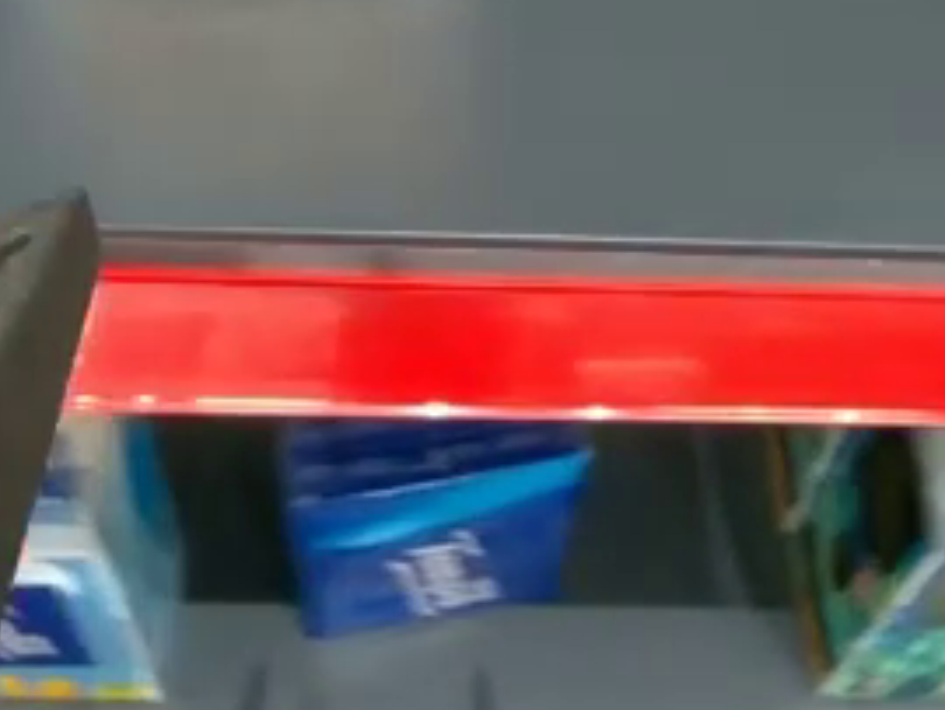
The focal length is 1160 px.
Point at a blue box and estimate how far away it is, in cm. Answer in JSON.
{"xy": [428, 501], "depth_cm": 55.3}
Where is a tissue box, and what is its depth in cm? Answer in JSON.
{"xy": [92, 596], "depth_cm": 53.0}
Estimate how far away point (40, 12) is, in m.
0.34
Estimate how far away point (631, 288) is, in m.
0.29
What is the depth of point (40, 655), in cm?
57.5
